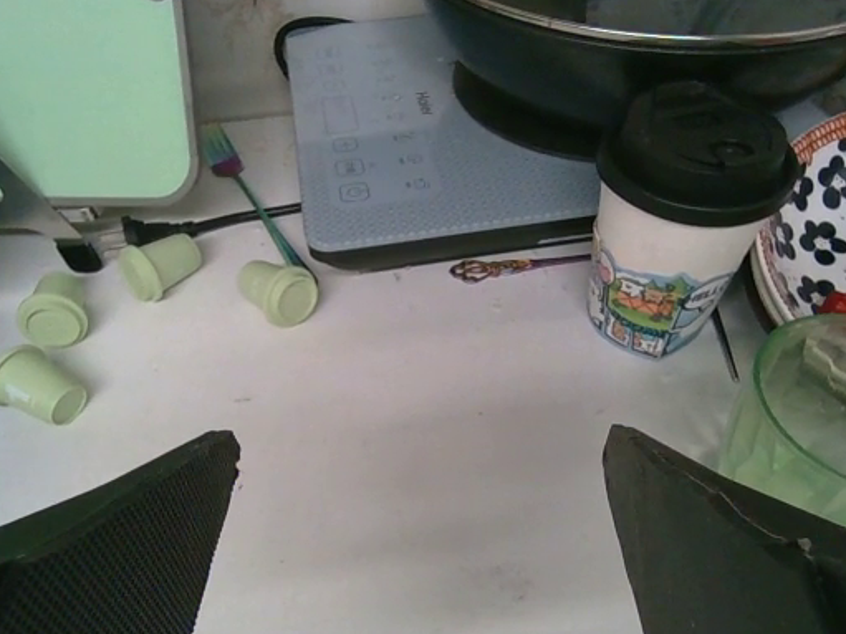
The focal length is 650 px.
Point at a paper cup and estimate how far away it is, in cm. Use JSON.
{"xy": [27, 383], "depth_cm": 33.3}
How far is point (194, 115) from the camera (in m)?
0.377
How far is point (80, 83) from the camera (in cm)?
36.8
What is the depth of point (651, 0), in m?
0.426
